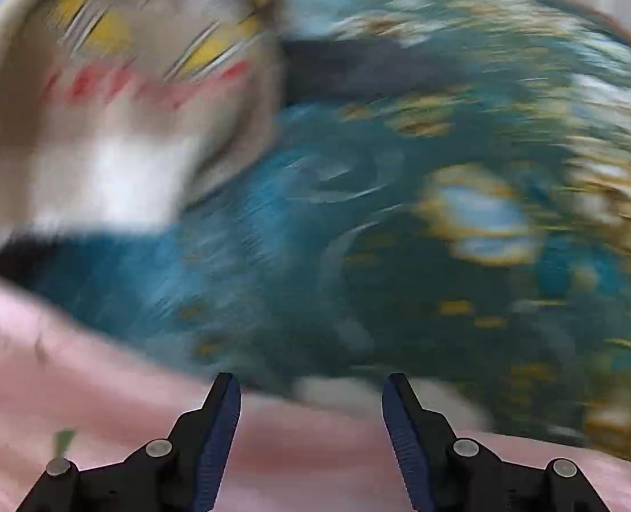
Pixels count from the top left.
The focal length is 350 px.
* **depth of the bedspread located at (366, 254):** 7.7 inches
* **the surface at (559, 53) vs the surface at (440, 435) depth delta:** 12.4 inches
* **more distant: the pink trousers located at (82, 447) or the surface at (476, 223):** The surface at (476, 223)
